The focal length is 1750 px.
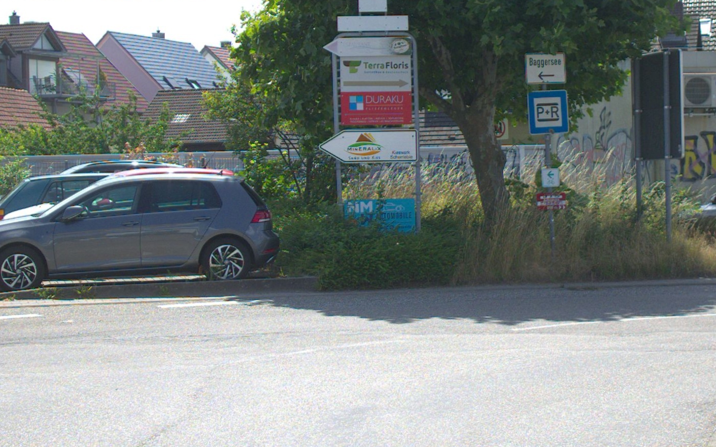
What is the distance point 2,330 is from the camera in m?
18.7

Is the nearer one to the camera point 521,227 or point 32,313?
point 32,313

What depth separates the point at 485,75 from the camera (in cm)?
2531

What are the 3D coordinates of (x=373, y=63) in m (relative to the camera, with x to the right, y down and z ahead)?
(0.21, -2.17, 23.86)

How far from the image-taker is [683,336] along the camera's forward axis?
17655mm

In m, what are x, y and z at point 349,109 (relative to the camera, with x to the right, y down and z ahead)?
(-0.12, -1.65, 25.61)

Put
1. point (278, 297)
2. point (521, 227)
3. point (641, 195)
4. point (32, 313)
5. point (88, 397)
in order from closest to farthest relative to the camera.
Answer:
point (88, 397) → point (32, 313) → point (278, 297) → point (521, 227) → point (641, 195)

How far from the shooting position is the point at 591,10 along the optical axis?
23.0 metres

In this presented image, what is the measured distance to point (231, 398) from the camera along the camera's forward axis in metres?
12.6

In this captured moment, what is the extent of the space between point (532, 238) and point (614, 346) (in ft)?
23.4

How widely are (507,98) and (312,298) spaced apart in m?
5.53

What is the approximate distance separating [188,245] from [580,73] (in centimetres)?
597

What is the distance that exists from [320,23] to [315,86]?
0.98 meters

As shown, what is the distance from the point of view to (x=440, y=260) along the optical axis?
22838mm

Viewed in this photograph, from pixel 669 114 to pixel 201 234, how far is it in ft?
23.7

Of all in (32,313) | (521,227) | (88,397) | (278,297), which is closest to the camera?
(88,397)

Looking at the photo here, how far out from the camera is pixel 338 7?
24257 millimetres

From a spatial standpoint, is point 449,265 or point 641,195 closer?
point 449,265

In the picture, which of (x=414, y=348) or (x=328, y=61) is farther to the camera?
(x=328, y=61)

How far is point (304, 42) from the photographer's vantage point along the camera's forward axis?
2566 centimetres

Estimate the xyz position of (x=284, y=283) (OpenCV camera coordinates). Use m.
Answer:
(-0.94, 0.76, 22.21)

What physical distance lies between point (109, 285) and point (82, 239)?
156 centimetres

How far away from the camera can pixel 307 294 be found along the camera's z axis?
22049 mm
